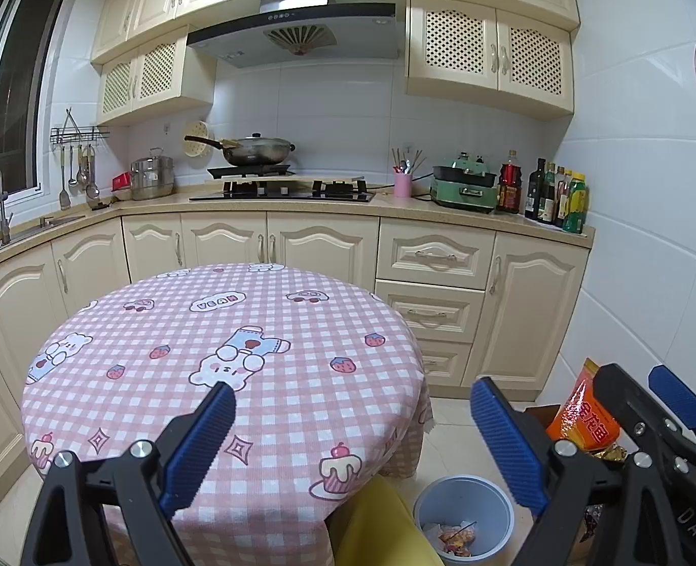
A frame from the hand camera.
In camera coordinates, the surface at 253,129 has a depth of 1.51 metres.
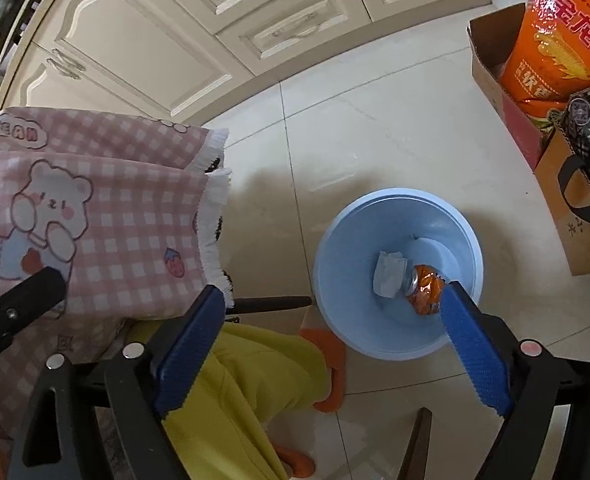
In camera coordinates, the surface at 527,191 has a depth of 0.53 metres.
